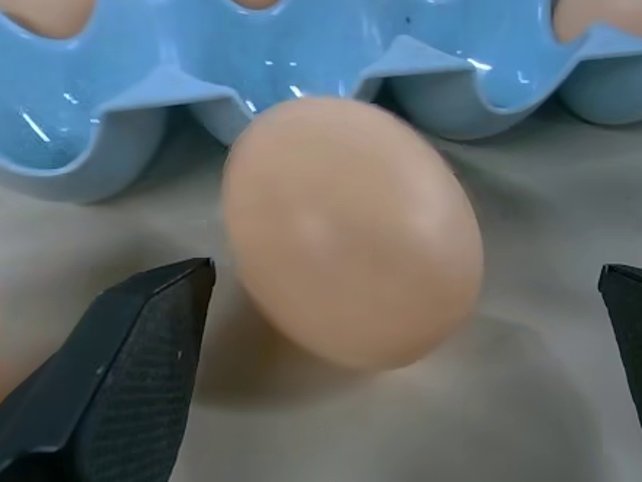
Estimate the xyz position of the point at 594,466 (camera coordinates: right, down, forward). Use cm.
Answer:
(4.5, 3.7, 9.0)

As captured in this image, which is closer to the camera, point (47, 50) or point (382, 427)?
point (382, 427)

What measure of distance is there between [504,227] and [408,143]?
51 mm

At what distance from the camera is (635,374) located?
0.279 ft

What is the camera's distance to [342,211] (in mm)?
83

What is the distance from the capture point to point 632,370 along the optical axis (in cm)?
8.6

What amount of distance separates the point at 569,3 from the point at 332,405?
0.365 ft

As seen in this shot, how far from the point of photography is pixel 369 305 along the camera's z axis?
0.276 feet

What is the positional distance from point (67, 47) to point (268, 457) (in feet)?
0.349

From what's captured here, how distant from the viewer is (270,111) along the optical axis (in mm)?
96

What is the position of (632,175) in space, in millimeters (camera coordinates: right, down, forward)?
(80, -17, 141)

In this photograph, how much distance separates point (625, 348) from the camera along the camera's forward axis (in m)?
0.090

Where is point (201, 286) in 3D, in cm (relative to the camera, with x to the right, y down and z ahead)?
(-1.9, 0.7, 9.4)

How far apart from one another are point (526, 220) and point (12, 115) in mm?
120

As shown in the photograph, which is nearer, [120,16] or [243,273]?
[243,273]

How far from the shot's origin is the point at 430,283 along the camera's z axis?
3.26 inches

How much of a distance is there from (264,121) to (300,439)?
5.3 cm

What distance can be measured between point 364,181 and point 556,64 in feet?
0.250

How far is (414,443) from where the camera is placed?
95 mm

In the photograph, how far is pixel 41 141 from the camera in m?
0.139
